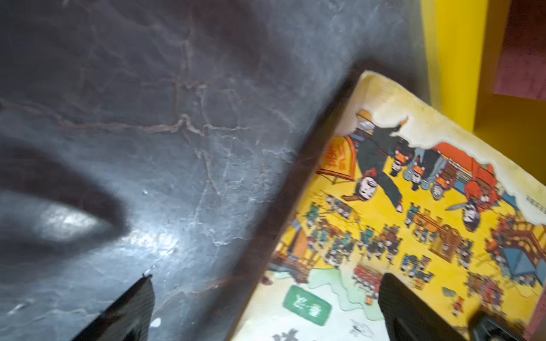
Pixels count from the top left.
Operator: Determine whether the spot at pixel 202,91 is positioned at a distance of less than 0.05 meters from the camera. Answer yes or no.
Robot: No.
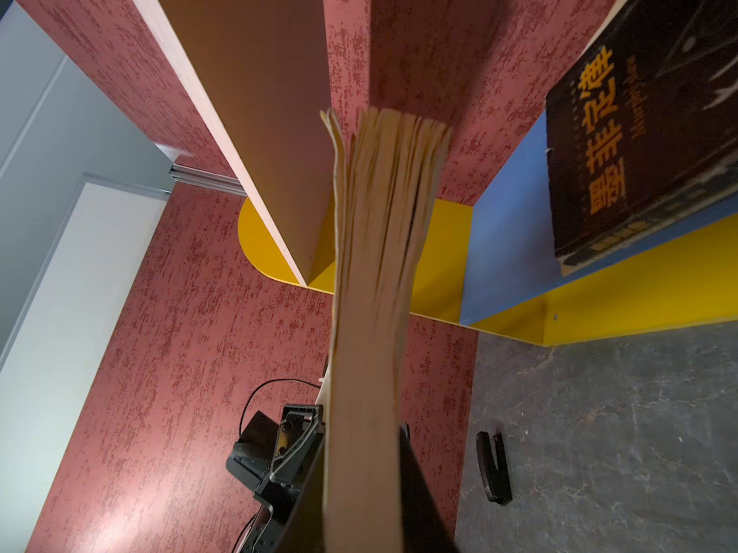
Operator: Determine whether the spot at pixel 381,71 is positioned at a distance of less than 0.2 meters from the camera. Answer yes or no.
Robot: No.
